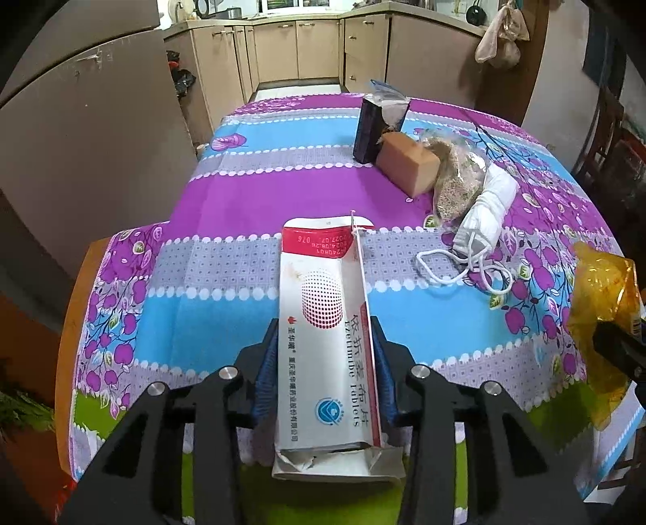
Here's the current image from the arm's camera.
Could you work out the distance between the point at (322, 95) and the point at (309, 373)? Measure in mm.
about 389 mm

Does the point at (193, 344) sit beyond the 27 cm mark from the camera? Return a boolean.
false

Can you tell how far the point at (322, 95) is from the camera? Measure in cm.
about 32.5 cm

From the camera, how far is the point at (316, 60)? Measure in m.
about 1.791 m

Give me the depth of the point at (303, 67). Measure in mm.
about 1850 mm

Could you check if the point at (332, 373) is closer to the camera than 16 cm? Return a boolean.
true

